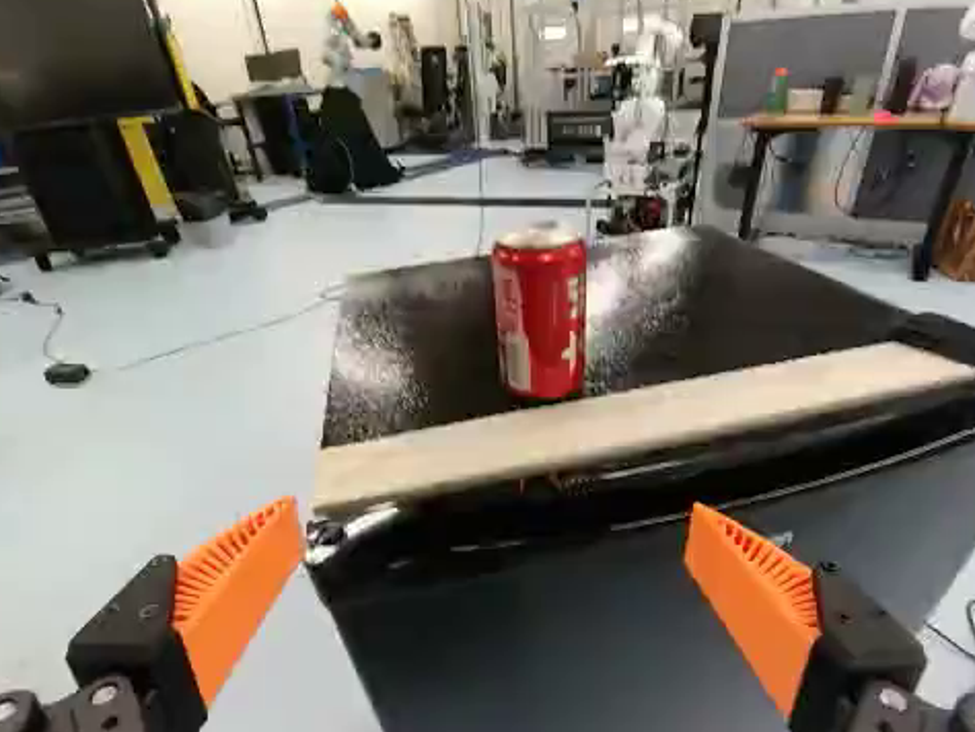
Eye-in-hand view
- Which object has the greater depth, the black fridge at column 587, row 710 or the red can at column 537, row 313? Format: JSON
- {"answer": "black fridge"}
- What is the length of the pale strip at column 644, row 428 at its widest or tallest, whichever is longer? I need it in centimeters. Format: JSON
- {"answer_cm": 42.9}
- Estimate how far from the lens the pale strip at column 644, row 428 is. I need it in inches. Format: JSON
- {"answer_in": 11.8}
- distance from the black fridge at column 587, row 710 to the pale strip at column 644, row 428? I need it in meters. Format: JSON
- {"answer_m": 0.233}
